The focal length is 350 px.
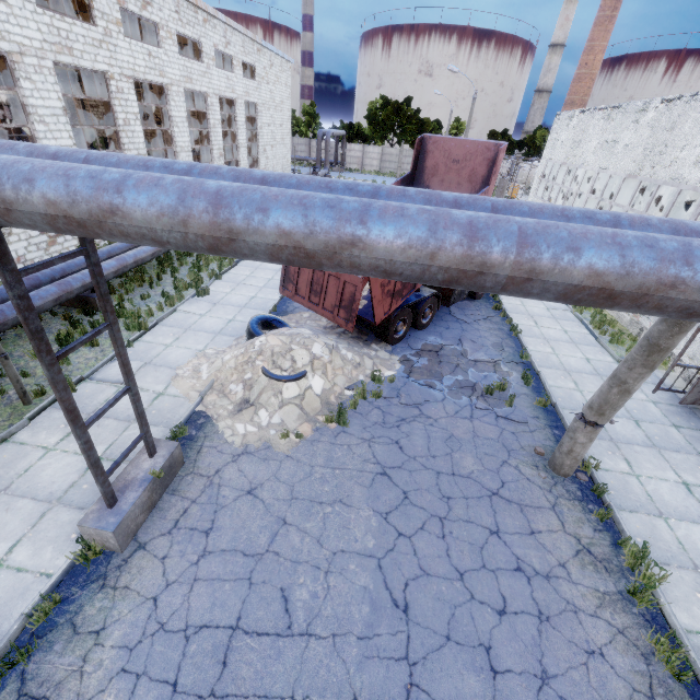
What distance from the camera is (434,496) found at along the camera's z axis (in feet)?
22.2

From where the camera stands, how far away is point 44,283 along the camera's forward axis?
1055cm

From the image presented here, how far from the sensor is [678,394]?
10.5 meters

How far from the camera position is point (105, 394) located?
8305 millimetres

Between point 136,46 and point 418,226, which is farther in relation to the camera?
point 136,46

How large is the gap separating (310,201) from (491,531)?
635 centimetres

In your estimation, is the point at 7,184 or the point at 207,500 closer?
the point at 7,184

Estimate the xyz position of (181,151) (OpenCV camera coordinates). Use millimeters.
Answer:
(-10313, -12115, 21359)

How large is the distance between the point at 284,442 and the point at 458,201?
589 cm

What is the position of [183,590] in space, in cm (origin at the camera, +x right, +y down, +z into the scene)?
(-241, 347, 506)

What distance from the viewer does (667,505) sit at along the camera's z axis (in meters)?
7.05

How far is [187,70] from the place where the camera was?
2081 centimetres

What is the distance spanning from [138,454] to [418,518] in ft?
16.9

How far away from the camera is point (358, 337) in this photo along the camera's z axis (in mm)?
11500

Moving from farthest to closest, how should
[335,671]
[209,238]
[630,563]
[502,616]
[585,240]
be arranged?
[630,563] > [502,616] > [335,671] > [209,238] > [585,240]

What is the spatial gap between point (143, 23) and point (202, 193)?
35525mm

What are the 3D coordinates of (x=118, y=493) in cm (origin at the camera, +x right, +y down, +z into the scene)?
(-369, 229, 558)

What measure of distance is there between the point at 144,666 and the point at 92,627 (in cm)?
94

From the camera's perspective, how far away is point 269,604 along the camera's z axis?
5008mm

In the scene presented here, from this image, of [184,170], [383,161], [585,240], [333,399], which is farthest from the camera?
[383,161]

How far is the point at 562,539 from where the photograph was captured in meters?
6.24

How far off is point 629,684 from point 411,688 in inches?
115

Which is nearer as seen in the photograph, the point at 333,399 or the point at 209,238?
the point at 209,238
